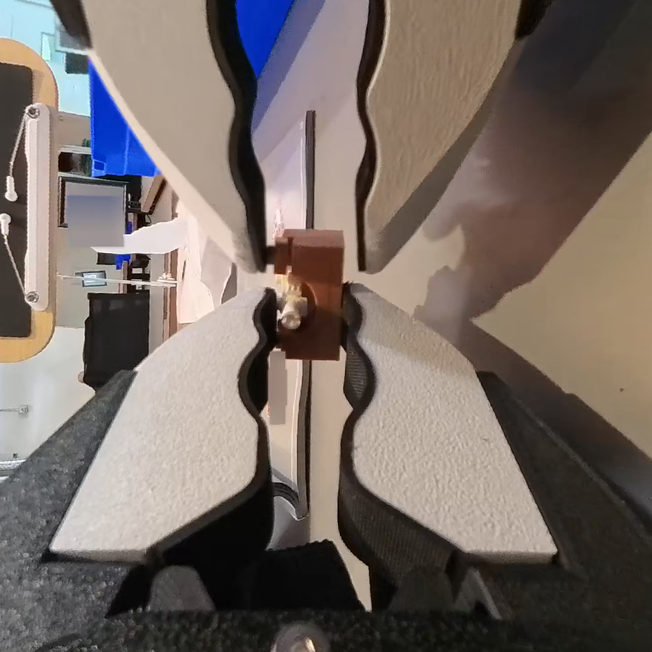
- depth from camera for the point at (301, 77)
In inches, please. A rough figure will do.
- 10 in
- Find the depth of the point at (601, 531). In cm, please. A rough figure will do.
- 7 cm
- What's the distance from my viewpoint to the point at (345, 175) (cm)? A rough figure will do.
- 20 cm
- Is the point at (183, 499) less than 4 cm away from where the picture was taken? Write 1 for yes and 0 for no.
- 0
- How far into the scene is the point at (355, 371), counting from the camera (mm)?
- 100 mm
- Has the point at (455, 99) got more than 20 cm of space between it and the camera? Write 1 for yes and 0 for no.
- 0
